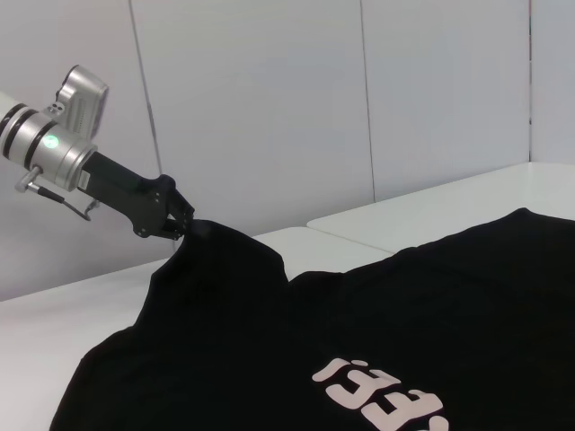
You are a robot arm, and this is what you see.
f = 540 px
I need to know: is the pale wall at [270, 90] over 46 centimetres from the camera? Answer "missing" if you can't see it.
Yep.
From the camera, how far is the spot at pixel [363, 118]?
Its depth is about 100.2 centimetres.
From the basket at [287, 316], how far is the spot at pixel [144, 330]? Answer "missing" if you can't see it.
missing
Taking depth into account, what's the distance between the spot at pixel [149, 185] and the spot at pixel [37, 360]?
Around 21.1 centimetres.
